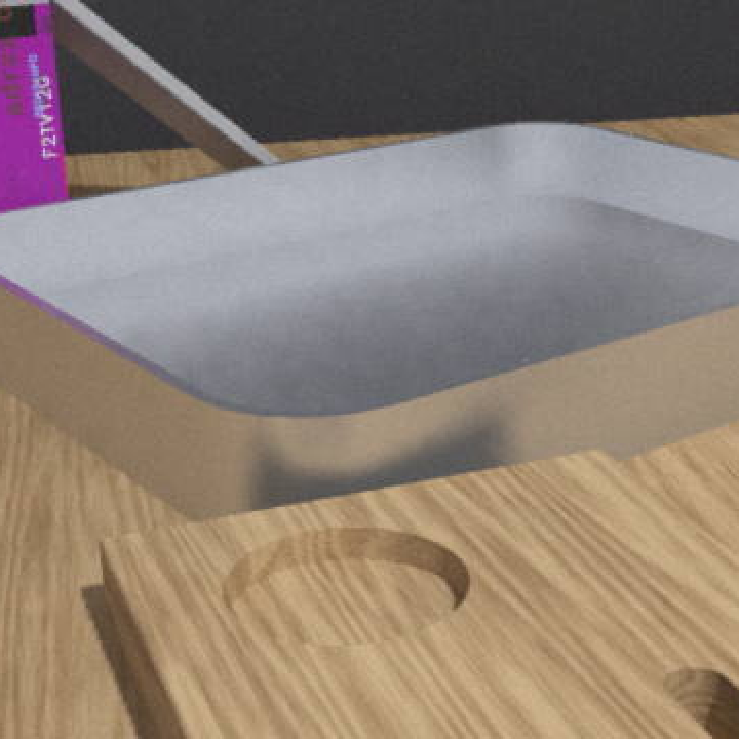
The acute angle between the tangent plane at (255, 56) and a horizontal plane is 90 deg.
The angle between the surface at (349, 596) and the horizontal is 0 deg.
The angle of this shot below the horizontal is 20 deg.
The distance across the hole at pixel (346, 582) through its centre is 0.041 m.
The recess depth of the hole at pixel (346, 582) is 0.006 m.
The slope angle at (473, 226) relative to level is 0 deg.
